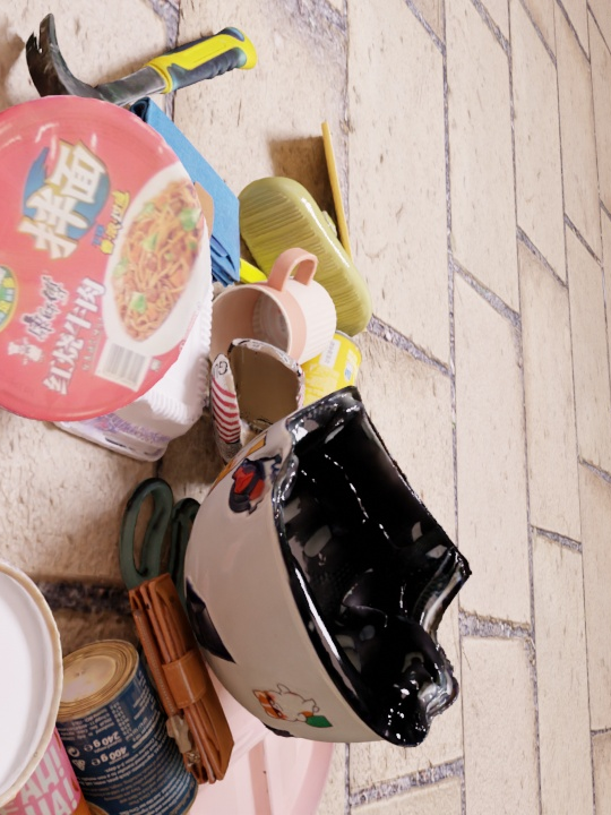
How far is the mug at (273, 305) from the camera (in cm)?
89.5
